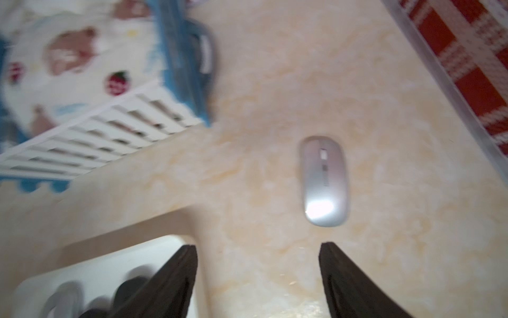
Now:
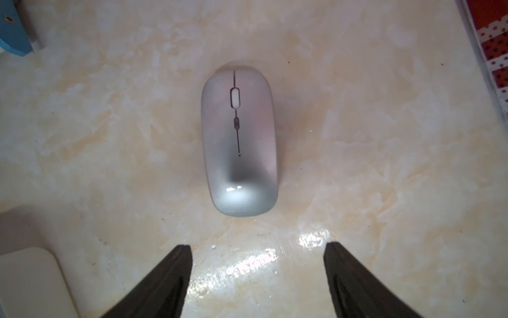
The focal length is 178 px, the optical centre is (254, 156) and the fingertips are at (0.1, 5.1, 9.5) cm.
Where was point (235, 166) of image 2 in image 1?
[322, 192]
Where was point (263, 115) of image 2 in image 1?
[339, 164]
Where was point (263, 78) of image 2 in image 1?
[336, 143]
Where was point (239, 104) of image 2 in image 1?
[325, 157]
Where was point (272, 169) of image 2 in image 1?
[344, 197]
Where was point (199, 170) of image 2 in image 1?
[294, 195]
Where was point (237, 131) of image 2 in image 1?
[325, 172]
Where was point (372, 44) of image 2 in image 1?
[402, 127]
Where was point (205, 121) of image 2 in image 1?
[304, 165]
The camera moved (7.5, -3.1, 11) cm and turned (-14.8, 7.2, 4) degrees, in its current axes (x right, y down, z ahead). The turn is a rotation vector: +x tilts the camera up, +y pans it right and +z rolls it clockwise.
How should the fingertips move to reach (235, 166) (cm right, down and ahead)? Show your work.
Same point in image 1: (322, 192)
Lens distortion: small
With the camera's turn undone = (322, 192) rotated by (14.8, -7.2, -4) degrees = (297, 141)
Parallax in x = 297 − 235 = 62 px
Pixels from centre = 297 − 254 = 43 px
Depth = (focal length × move right − pixels from centre × move ahead) ÷ parallax = (178 × 7.5 − 43 × 11) ÷ 62 = (1335 − 473) ÷ 62 = 862 ÷ 62 = 13.9 cm
Right of the camera = (x − centre x) × depth ÷ focal length = (235 − 254) × 13.9 ÷ 178 = -1.5 cm
Down from the camera = (y − centre y) × depth ÷ focal length = (166 − 156) × 13.9 ÷ 178 = 0.8 cm
From the fingertips = (right, down, depth) − fingertips = (-1.5, 0.8, 13.9) − (0.1, 5.1, 9.5) = (-1.6, -4.3, 4.4) cm
Would closing now pinch that exact spot? no
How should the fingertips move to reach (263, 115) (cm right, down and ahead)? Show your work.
Same point in image 1: (339, 164)
Lens distortion: small
With the camera's turn undone = (339, 164) rotated by (14.8, -7.2, -4) degrees = (313, 113)
Parallax in x = 313 − 263 = 50 px
Pixels from centre = 313 − 254 = 59 px
Depth = (focal length × move right − pixels from centre × move ahead) ÷ parallax = (178 × 7.5 − 59 × 11) ÷ 50 = (1335 − 649) ÷ 50 = 686 ÷ 50 = 13.7 cm
Right of the camera ≈ 0.6 cm
Down from the camera ≈ -3.0 cm
From the fingertips = (right, down, depth) − fingertips = (0.6, -3.0, 13.7) − (0.1, 5.1, 9.5) = (0.5, -8.1, 4.2) cm
Would closing now pinch that exact spot? no
